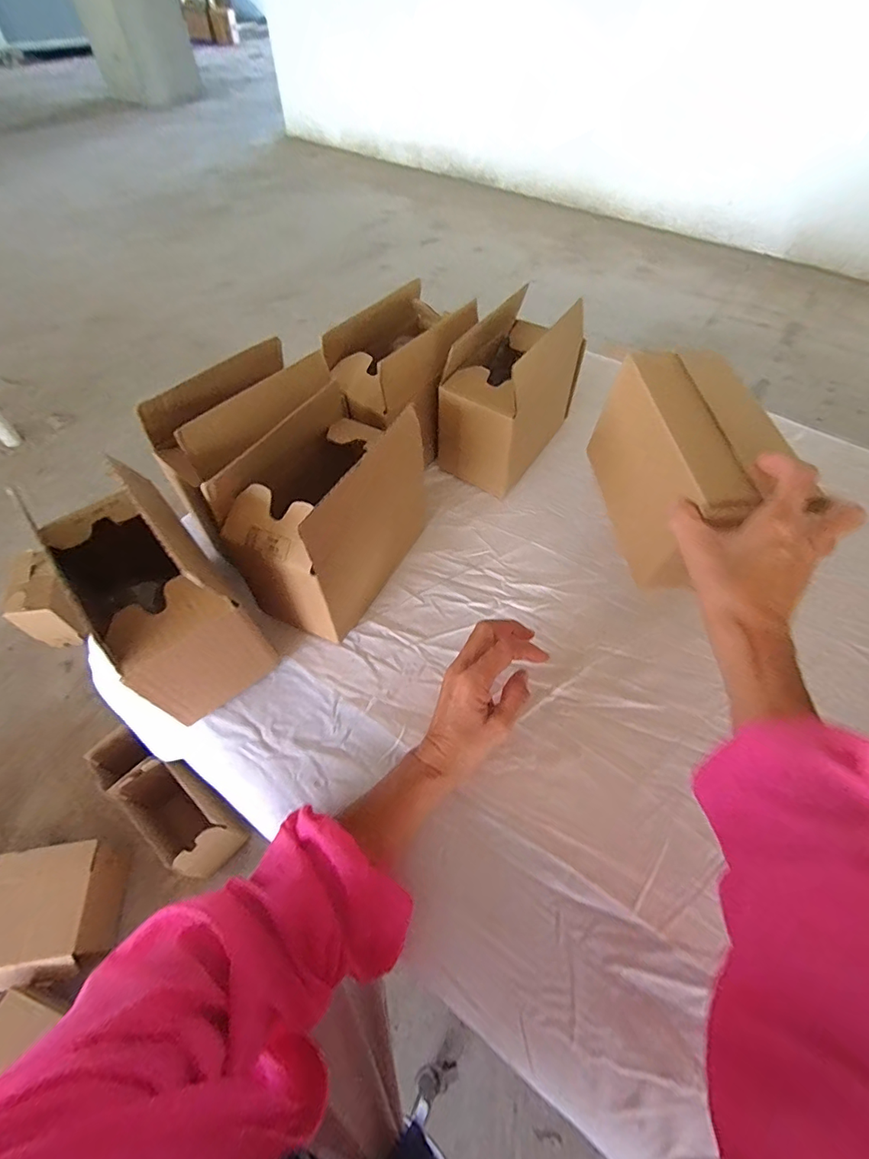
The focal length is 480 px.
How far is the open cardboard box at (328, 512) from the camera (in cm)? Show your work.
Endpoints: (229, 563), (415, 410)
Physical span ~ 22.3 cm
Span in pixels = sqrt((415 - 229)**2 + (563 - 410)**2) = 241 px
Distance = focal length * physical span / span in pixels = 480 * 22.3 / 241 = 44.4 cm
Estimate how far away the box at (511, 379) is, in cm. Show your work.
Endpoints: (524, 287), (467, 484)
Physical span ~ 24.1 cm
Span in pixels = sqrt((524 - 467)**2 + (484 - 287)**2) = 205 px
Distance = focal length * physical span / span in pixels = 480 * 24.1 / 205 = 56.4 cm
